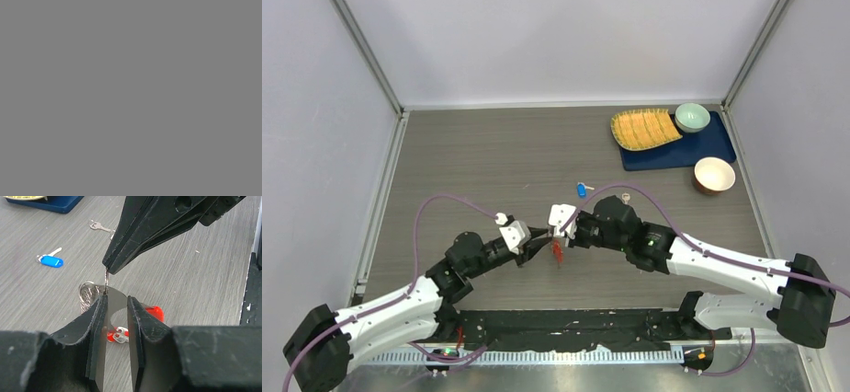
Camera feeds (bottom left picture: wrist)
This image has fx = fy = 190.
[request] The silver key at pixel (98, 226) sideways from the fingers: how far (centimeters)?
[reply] left: 4.9 centimeters
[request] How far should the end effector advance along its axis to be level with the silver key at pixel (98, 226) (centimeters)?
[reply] 29.2 centimeters
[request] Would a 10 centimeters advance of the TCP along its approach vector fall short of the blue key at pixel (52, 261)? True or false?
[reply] true
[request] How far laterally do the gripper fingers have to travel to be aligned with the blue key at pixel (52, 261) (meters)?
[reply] left: 0.134 meters
